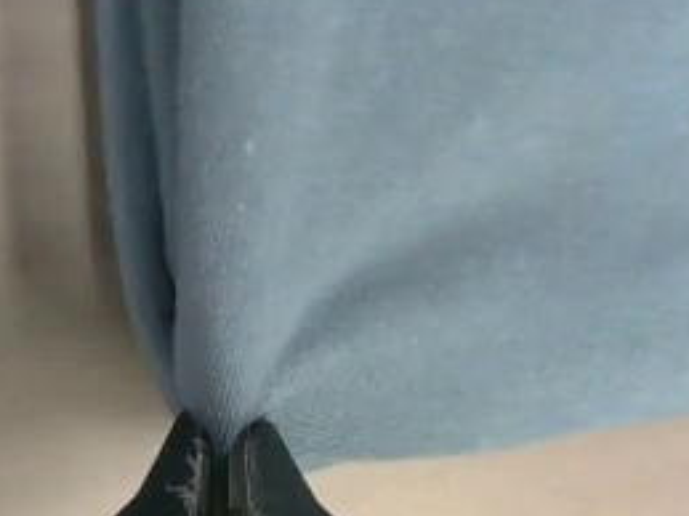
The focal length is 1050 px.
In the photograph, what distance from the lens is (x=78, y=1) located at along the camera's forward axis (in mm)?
143

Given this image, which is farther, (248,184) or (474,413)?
(474,413)

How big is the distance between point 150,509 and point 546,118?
4.12 inches

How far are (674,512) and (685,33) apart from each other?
0.364 ft

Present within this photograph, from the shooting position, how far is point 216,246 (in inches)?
5.87

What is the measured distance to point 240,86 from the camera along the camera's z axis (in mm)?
147

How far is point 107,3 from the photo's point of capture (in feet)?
0.463

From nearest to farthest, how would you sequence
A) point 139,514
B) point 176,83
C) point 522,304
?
point 139,514 → point 176,83 → point 522,304

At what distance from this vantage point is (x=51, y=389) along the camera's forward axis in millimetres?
154

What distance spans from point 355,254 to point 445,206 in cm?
1.8

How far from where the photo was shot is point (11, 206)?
14.5 cm

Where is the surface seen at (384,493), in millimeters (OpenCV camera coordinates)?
(7, 44, 194)

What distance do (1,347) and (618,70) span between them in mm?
112

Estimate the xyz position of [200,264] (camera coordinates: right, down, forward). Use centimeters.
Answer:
(-2.1, 0.1, 14.9)

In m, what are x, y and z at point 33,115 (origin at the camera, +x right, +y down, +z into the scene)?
(-0.044, -0.020, 0.144)

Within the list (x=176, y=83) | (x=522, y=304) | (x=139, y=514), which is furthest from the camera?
(x=522, y=304)

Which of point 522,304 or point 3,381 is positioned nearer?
point 3,381

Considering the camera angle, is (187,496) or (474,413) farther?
(474,413)

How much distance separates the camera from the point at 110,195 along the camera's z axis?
0.152 m

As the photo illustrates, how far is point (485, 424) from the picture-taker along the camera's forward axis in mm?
188

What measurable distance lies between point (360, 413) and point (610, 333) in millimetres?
52

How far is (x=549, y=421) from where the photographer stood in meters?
0.196

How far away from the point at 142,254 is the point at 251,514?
5.8 centimetres
